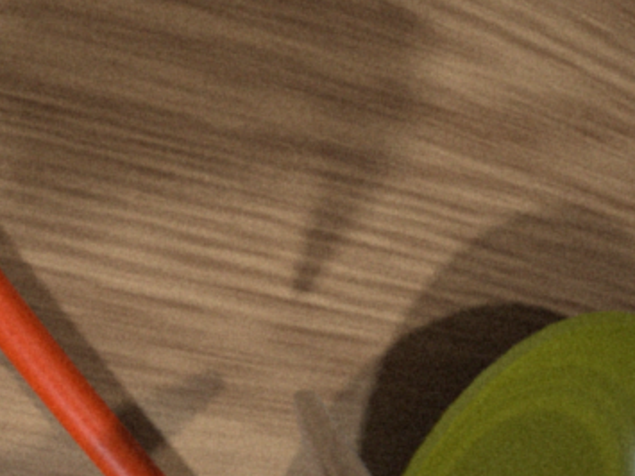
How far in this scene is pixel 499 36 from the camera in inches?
7.17

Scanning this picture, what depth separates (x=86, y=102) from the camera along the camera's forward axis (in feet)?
0.465

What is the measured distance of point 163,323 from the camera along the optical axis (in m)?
0.148

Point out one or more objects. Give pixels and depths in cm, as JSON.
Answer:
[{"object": "pen", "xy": [76, 401], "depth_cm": 13.1}]

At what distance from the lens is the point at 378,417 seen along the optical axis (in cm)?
16.7

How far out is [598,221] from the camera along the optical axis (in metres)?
0.194
